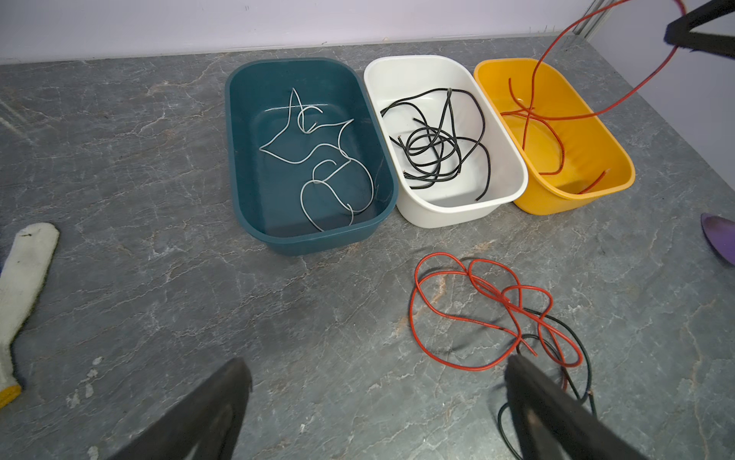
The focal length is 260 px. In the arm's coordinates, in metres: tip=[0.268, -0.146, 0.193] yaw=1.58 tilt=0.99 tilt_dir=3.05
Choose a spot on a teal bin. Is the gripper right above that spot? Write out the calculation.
Teal bin: at (266, 183)
Where the gripper would land: (342, 381)
Offset right in the picture: about -0.105 m
Offset up in the picture: about 0.203 m
Picture right, in the arm's axes = (cos(yaw), sin(yaw)) = (cos(1.58), sin(1.58)) = (-0.009, 1.000)
Picture up, in the arm's axes = (-sin(yaw), cos(yaw)) = (-1.000, -0.009)
Move = offset right * picture right + offset up * picture up = -0.105 * (-0.009, 1.000) + 0.203 * (-1.000, -0.009) = (-0.202, -0.107) m
Target = tip + move = (0.268, -0.146) + (-0.202, -0.107) = (0.066, -0.253) m
Distance to move = sqrt((-0.202)^2 + (-0.107)^2) = 0.229 m
Lined up (within 0.02 m)? 0.229 >= 0.02, so no
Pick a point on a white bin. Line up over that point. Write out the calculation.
White bin: at (399, 77)
Where the gripper would land: (342, 381)
Offset right in the picture: about 0.065 m
Offset up in the picture: about 0.377 m
Picture right, in the arm's axes = (cos(yaw), sin(yaw)) = (cos(1.58), sin(1.58)) = (-0.009, 1.000)
Picture up, in the arm's axes = (-sin(yaw), cos(yaw)) = (-1.000, -0.009)
Move = offset right * picture right + offset up * picture up = 0.065 * (-0.009, 1.000) + 0.377 * (-1.000, -0.009) = (-0.378, 0.062) m
Target = tip + move = (0.268, -0.146) + (-0.378, 0.062) = (-0.110, -0.084) m
Distance to move = sqrt((-0.378)^2 + 0.062^2) = 0.383 m
Lined up before the move (within 0.02 m)? 0.383 >= 0.02, so no
